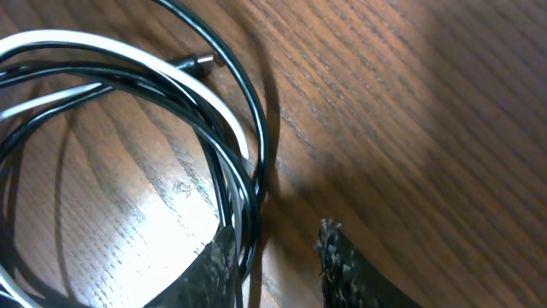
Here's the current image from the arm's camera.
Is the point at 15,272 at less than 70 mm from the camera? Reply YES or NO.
NO

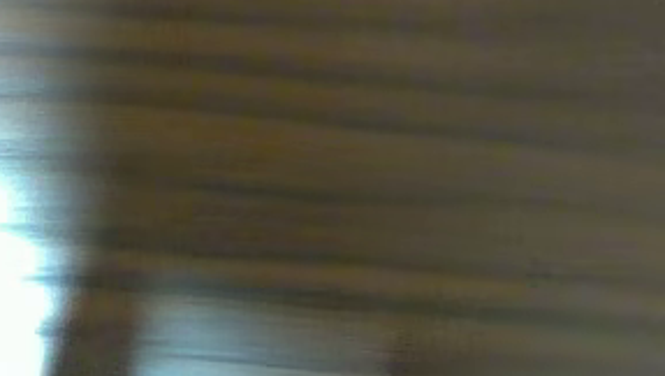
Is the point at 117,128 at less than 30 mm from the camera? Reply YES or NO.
NO

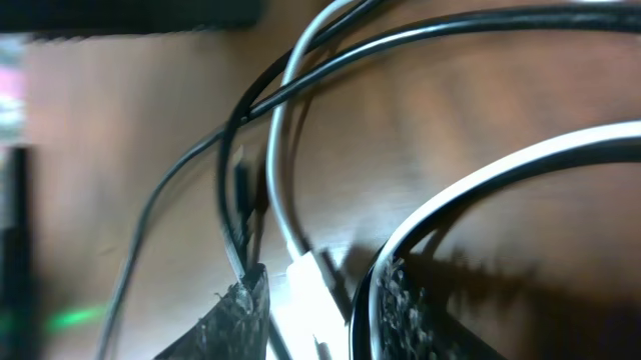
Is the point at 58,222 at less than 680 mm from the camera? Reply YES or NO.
YES

